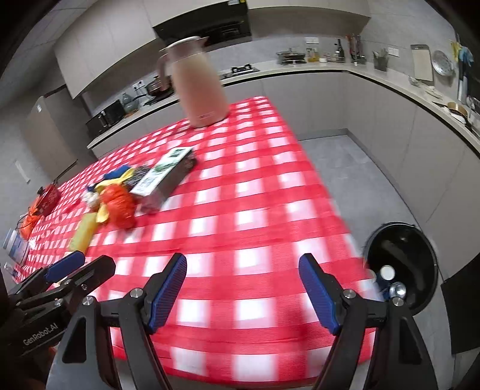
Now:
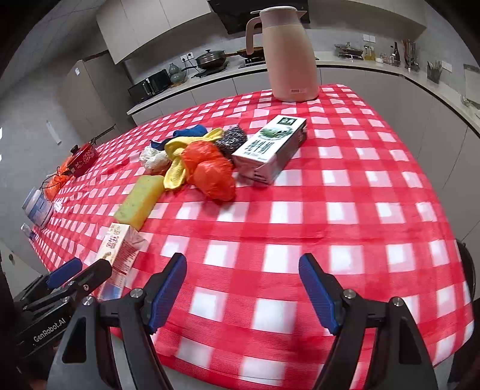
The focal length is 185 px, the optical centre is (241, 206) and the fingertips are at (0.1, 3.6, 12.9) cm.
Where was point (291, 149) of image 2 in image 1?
[178, 177]
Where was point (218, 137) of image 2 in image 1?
[129, 176]
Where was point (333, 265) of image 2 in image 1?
[188, 271]
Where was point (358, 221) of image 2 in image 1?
[214, 232]
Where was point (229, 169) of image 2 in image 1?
[126, 204]
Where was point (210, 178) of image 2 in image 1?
[113, 213]
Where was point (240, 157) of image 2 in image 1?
[134, 193]
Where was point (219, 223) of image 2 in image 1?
[124, 245]
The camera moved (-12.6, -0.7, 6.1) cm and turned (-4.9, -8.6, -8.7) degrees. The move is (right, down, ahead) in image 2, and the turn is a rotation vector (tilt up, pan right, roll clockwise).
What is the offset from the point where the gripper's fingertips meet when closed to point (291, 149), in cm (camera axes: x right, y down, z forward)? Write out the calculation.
Match in image 1: (178, 177)
Lens distortion: too large to triangulate
Depth by eye ≈ 24.8 cm
Right of the camera ≈ 7.1 cm
Down from the camera ≈ -8.1 cm
Offset = (right, down, depth) - fingertips = (7.1, -8.1, 24.8) - (0.1, 3.6, 12.9) = (7.0, -11.7, 11.9) cm
Between the fingers? no
